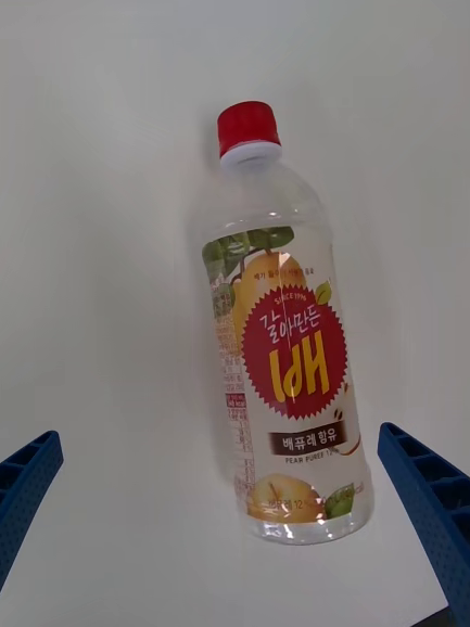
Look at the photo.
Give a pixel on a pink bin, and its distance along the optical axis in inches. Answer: I don't see any pink bin in this image.
